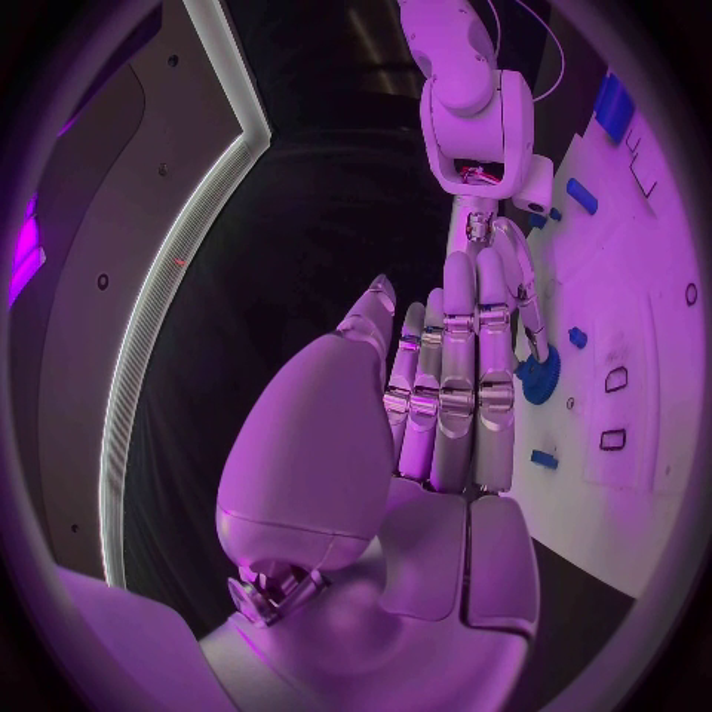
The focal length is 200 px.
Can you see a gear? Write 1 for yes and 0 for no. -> 1
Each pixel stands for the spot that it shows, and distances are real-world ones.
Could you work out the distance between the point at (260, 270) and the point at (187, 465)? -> About 27.9in
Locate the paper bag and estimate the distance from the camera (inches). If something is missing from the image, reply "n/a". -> n/a
